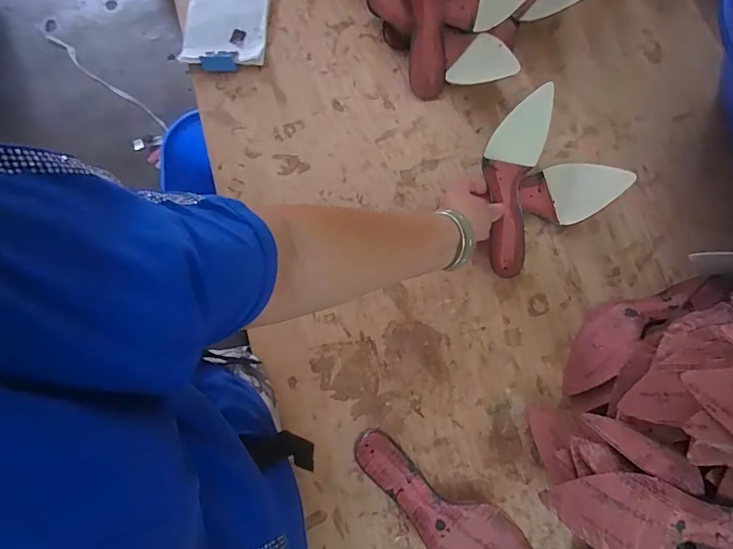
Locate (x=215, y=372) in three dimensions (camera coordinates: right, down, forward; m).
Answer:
(-0.141, 0.095, 0.478)

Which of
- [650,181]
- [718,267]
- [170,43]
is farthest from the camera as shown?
[170,43]

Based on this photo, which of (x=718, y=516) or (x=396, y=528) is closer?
(x=718, y=516)

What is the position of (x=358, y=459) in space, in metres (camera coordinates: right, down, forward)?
(-0.006, 0.238, 0.617)

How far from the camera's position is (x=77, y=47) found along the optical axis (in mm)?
1794

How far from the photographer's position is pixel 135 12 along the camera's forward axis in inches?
71.56

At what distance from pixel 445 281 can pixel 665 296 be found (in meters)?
0.298

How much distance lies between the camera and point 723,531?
45.1cm

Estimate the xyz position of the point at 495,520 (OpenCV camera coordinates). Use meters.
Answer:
(0.157, 0.295, 0.555)

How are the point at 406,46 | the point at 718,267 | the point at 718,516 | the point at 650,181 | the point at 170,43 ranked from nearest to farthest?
the point at 718,516
the point at 718,267
the point at 650,181
the point at 406,46
the point at 170,43

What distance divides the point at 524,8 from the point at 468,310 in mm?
463

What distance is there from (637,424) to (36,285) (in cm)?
57.7

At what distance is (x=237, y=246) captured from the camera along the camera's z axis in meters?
0.308

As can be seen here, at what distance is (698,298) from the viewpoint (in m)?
0.563

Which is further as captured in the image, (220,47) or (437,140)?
(220,47)

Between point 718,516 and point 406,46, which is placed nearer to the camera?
point 718,516

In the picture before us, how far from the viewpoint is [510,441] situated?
0.606m

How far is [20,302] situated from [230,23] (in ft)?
2.443

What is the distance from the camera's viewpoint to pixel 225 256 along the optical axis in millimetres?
295

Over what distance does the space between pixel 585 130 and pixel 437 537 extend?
0.596 meters

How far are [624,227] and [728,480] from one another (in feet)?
1.114

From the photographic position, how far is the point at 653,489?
1.453 feet

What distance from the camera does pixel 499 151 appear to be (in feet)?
2.113
